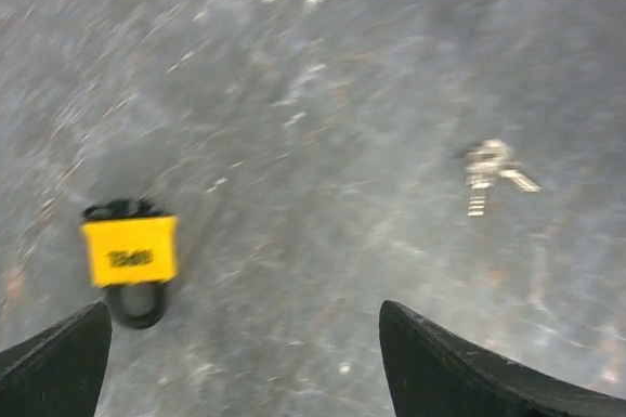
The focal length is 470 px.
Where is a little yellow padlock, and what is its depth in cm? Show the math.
Location: (128, 229)
Endpoints: (129, 199), (129, 326)
Size in the image = 326 - 199 = 127 px
Actual size: about 7.1 cm
Depth = focal length * actual size / size in the image = 470 * 7.1 / 127 = 26.3 cm
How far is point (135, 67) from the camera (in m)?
0.277
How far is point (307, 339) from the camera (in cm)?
27.6
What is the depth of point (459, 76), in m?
0.281
